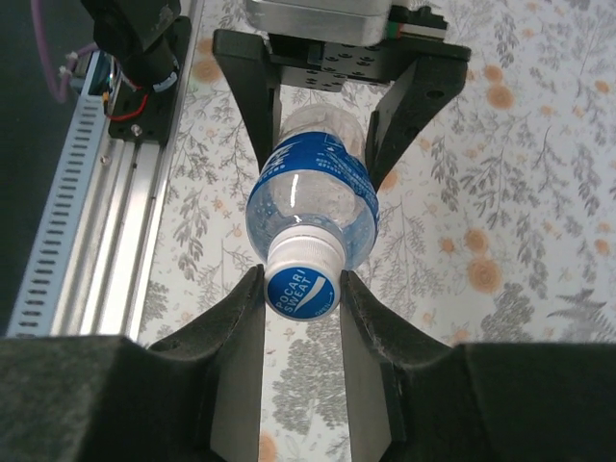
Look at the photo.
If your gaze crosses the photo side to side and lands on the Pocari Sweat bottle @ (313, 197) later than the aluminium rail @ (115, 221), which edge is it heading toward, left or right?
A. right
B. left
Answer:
A
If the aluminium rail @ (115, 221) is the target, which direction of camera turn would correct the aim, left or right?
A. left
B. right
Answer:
A
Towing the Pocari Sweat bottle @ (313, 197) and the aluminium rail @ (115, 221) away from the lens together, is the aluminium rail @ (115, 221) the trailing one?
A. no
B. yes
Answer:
A
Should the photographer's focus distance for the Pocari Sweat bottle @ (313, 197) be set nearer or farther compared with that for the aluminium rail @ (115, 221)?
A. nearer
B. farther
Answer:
A
